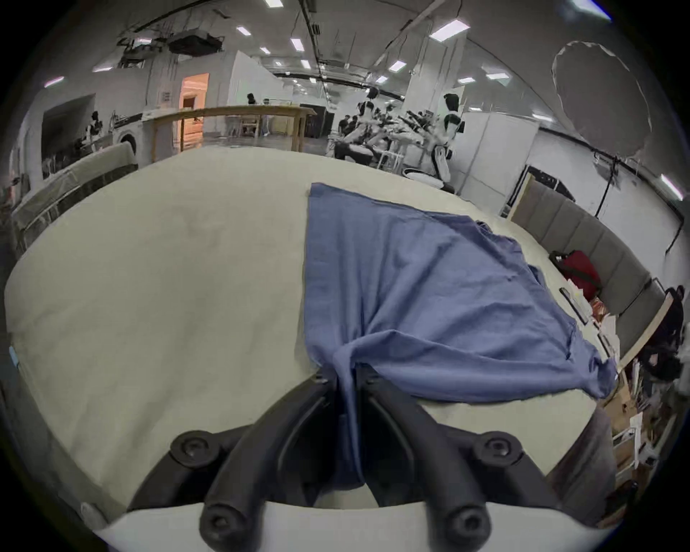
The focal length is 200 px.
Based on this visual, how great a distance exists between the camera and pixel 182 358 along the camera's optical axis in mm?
107

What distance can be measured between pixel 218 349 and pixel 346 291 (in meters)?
0.12

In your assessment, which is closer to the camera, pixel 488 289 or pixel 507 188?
pixel 488 289

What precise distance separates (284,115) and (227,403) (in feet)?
6.25

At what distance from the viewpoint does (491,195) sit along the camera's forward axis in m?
2.34

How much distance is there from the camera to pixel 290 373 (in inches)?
4.98

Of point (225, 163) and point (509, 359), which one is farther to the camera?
point (225, 163)

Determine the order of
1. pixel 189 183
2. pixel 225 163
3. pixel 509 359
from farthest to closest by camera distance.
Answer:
pixel 225 163 → pixel 189 183 → pixel 509 359

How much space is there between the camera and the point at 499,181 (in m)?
2.16

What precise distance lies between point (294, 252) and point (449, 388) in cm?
20.4

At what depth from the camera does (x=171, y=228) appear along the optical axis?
21.5 centimetres

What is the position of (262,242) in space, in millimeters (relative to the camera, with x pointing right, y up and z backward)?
(-101, 42, -233)

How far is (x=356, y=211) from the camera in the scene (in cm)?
35.2

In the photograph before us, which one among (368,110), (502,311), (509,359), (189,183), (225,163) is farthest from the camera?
(368,110)

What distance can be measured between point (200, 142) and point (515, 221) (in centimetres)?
674.5

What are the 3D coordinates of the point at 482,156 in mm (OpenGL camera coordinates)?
(2179, 1906, -2402)

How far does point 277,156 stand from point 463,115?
13.738 feet

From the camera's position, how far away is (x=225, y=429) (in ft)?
0.28

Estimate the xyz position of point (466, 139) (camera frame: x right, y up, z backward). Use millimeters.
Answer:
(2185, 2485, -2718)

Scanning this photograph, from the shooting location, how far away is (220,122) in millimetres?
4286

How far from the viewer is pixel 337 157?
3.30m

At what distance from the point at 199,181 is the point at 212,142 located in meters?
6.04

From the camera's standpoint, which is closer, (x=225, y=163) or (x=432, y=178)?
(x=225, y=163)
